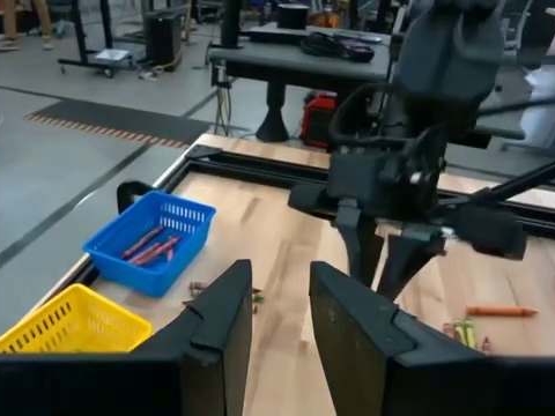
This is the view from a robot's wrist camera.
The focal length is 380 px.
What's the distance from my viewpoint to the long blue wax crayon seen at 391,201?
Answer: I can't spot any long blue wax crayon.
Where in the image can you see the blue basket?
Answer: 149,244
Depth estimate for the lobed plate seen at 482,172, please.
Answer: I can't answer that: there isn't a lobed plate in the photo.
